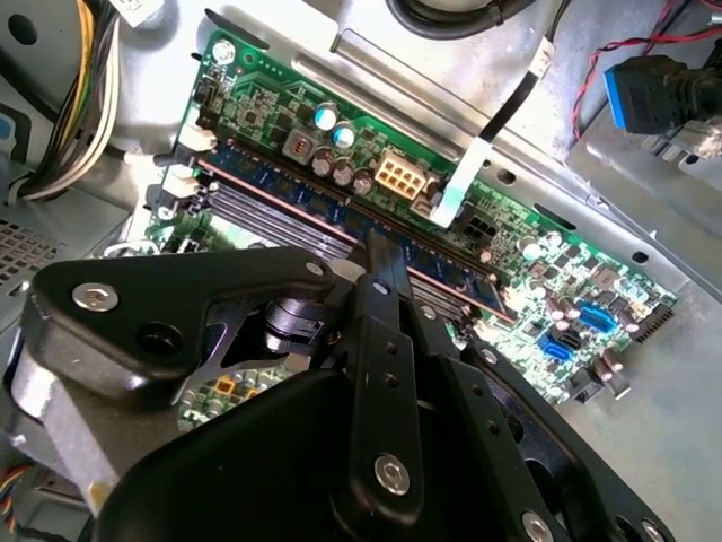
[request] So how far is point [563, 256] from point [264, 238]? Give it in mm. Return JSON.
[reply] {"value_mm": 138}
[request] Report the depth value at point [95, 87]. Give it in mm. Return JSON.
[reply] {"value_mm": 169}
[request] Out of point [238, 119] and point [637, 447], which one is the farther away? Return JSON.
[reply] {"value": "point [637, 447]"}
